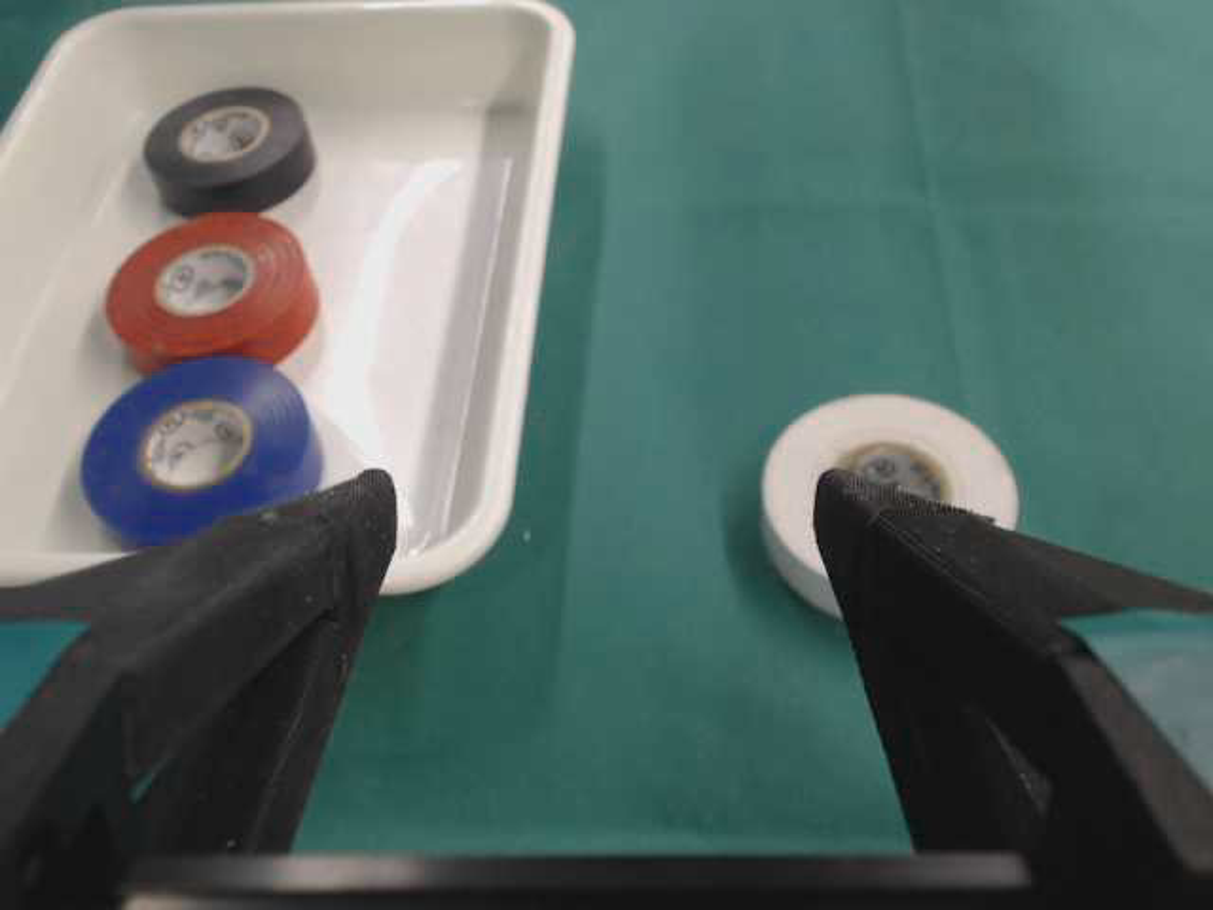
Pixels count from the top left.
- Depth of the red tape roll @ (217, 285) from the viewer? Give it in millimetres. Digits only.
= 444
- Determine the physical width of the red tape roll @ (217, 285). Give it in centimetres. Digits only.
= 7.5
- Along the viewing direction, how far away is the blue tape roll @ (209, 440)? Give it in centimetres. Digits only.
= 40.4
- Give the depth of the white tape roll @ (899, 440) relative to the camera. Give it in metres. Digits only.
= 0.377
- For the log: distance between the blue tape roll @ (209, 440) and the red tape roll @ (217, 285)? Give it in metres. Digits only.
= 0.070
